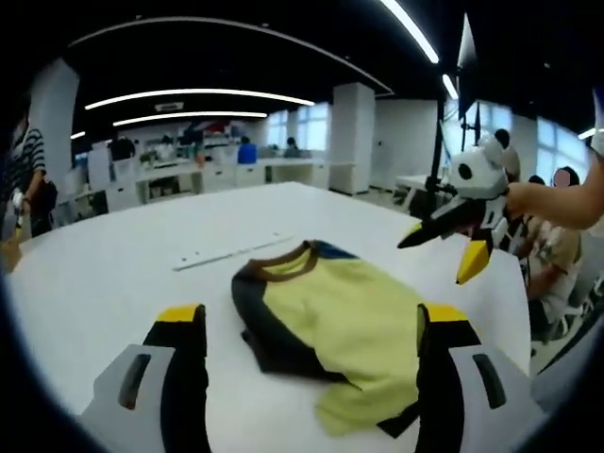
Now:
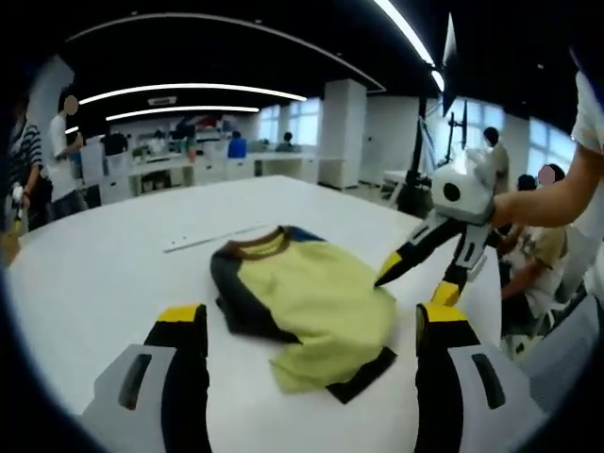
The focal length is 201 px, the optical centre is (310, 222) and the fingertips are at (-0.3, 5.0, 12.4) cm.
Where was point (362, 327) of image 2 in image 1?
[410, 358]
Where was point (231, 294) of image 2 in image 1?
[258, 324]
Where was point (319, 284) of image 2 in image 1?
[355, 309]
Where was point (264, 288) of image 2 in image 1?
[295, 315]
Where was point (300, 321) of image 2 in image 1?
[340, 353]
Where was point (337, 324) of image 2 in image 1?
[381, 355]
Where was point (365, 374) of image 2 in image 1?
[414, 408]
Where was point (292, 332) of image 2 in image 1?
[332, 367]
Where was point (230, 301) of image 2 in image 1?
[258, 333]
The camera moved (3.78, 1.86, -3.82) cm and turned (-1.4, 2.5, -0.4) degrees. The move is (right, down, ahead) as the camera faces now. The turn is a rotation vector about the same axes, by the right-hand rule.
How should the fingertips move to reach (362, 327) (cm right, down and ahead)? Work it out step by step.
Match in image 1: (410, 358)
Lens distortion: too large to triangulate
Estimated depth ≈ 17.5 cm
Right of the camera ≈ 5.2 cm
Down from the camera ≈ 10.5 cm
From the fingertips = (right, down, depth) − fingertips = (5.2, 10.5, 17.5) − (-0.3, 5.0, 12.4) = (5.5, 5.5, 5.1) cm
Is that point where the fingertips would close? no
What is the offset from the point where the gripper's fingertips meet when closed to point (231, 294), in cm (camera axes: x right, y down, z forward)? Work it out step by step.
Match in image 1: (258, 324)
Lens distortion: too large to triangulate
Estimated depth ≈ 22.8 cm
Right of the camera ≈ -9.9 cm
Down from the camera ≈ 9.1 cm
From the fingertips = (right, down, depth) − fingertips = (-9.9, 9.1, 22.8) − (-0.3, 5.0, 12.4) = (-9.6, 4.1, 10.4) cm
Is that point where the fingertips would close? no
